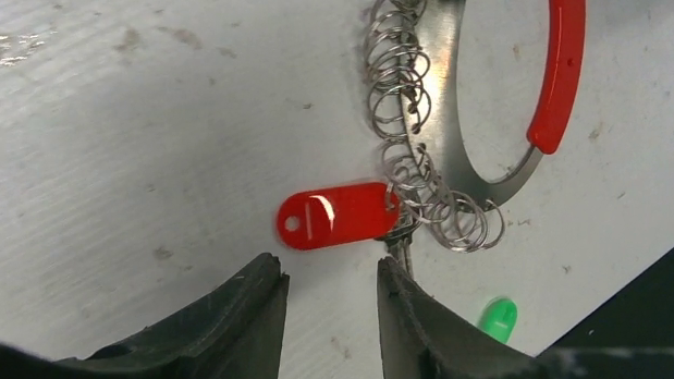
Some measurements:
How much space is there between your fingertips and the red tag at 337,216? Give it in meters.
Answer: 0.032 m.
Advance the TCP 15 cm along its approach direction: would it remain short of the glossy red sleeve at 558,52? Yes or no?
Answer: No.
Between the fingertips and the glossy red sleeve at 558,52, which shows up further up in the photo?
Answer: The glossy red sleeve at 558,52.
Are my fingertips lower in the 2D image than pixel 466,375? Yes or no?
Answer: No.
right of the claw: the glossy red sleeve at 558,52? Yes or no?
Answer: Yes.
